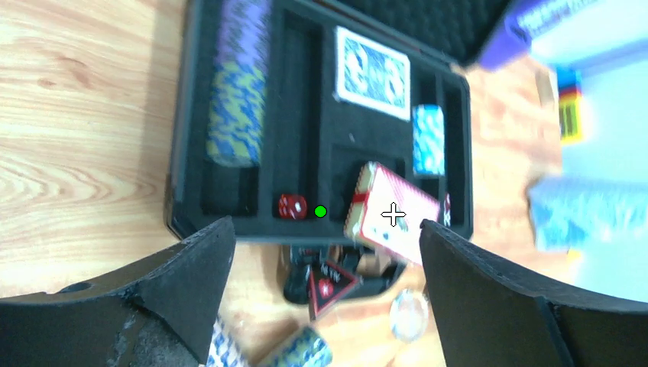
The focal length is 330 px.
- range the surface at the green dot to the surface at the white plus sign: 67 millimeters
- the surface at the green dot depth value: 275 millimeters
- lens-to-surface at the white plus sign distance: 292 millimeters
